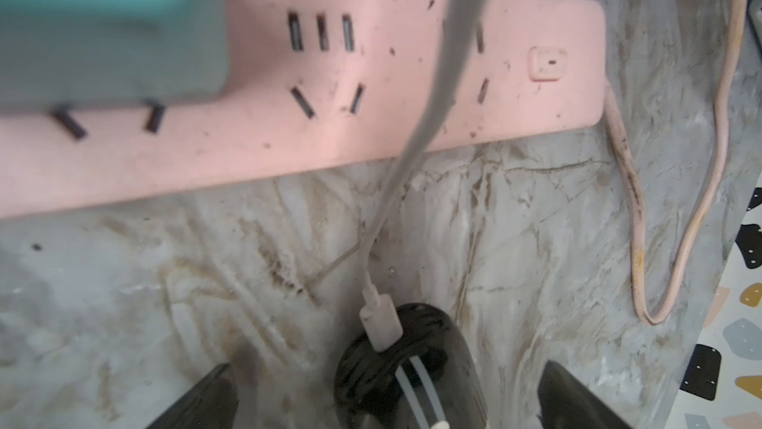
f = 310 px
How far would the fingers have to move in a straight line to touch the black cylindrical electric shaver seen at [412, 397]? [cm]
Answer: 1.6 cm
